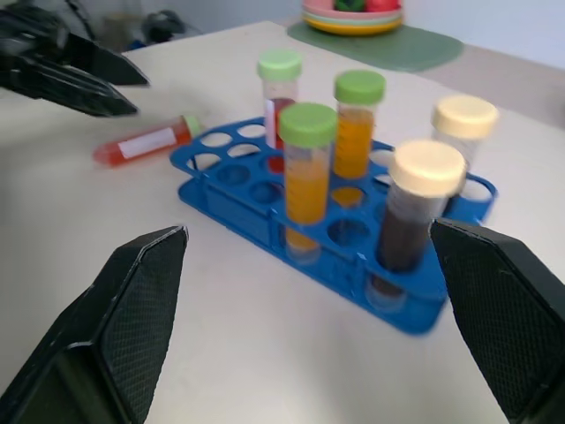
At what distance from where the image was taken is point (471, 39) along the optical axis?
23.80 inches

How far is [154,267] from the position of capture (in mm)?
77

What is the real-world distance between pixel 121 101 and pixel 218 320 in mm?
168

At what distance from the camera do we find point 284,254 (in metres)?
0.266

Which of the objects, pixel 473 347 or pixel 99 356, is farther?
pixel 473 347

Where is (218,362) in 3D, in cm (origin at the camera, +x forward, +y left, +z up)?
(21.0, 3.6, -9.1)

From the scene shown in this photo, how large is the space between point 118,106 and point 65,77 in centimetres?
3.6

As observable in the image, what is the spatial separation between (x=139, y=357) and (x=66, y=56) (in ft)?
0.977

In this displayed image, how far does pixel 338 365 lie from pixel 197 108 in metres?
0.364

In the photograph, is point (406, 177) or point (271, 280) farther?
point (271, 280)

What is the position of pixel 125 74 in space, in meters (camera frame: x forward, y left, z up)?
(0.311, 0.137, 0.124)

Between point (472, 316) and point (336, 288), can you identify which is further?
point (336, 288)

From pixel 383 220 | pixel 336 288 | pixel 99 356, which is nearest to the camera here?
pixel 99 356

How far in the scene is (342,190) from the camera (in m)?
0.267

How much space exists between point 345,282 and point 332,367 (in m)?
0.060

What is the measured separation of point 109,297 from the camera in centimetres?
6.2

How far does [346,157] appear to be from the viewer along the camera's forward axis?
26.7 cm

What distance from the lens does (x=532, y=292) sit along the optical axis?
0.062 meters

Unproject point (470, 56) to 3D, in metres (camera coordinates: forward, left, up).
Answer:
(0.563, -0.315, 0.255)

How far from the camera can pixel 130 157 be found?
35.8 cm

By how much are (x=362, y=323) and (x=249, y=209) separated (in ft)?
0.369

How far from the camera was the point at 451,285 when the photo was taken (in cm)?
8.9

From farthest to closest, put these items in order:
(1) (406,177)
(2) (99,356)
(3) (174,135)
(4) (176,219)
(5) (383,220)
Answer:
(3) (174,135)
(4) (176,219)
(5) (383,220)
(1) (406,177)
(2) (99,356)
